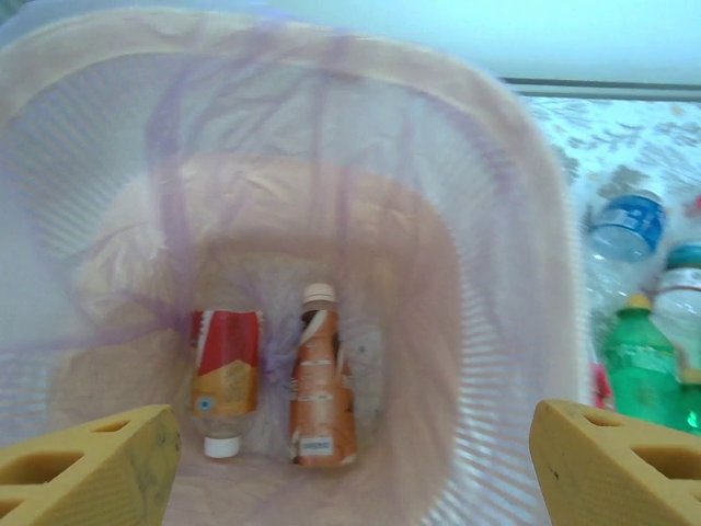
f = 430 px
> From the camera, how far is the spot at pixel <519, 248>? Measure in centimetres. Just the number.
19.4
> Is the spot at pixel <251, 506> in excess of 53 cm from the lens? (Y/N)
N.
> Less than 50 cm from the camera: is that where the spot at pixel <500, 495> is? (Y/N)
Y.
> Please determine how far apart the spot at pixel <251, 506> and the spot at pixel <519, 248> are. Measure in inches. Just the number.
9.1
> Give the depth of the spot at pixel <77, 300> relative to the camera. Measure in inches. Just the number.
9.4
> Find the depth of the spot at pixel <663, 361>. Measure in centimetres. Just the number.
40.6
